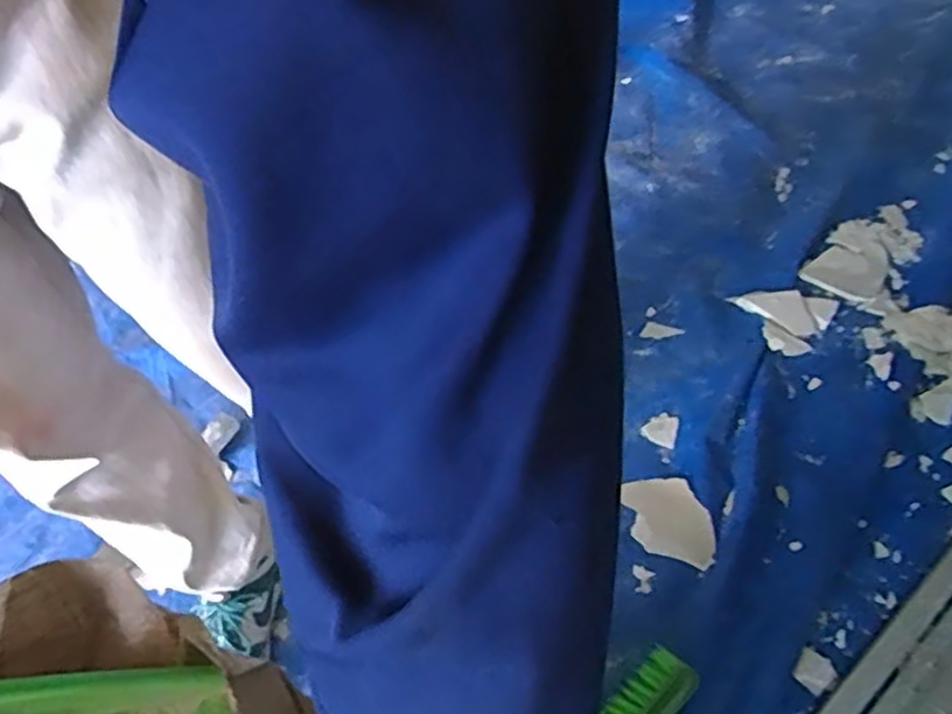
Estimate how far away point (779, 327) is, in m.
1.280
